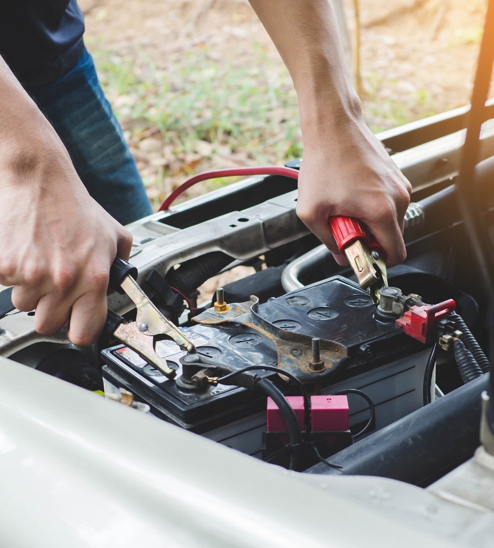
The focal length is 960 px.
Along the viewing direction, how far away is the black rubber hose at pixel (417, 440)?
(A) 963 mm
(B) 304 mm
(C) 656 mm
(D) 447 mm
C
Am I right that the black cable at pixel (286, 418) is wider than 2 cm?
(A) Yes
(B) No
B
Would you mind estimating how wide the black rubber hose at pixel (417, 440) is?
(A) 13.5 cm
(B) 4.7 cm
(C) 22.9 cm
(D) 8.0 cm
B
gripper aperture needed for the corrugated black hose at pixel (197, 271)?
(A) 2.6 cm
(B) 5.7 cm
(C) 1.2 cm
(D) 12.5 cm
A
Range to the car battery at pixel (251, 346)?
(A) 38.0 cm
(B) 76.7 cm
B
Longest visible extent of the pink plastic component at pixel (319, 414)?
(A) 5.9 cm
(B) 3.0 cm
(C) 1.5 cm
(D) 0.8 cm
A
